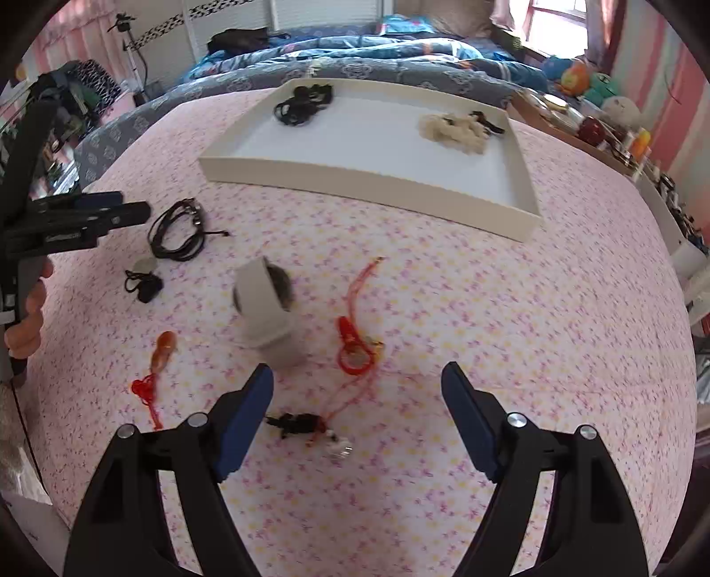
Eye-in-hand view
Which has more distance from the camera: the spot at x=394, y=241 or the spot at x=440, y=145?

The spot at x=440, y=145.

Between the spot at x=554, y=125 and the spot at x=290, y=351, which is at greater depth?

The spot at x=554, y=125.

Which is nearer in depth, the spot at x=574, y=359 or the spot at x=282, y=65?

The spot at x=574, y=359.

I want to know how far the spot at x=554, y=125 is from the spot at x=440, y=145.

389 millimetres.

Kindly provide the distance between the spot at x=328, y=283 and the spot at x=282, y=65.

798 millimetres.

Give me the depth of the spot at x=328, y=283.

187 millimetres.

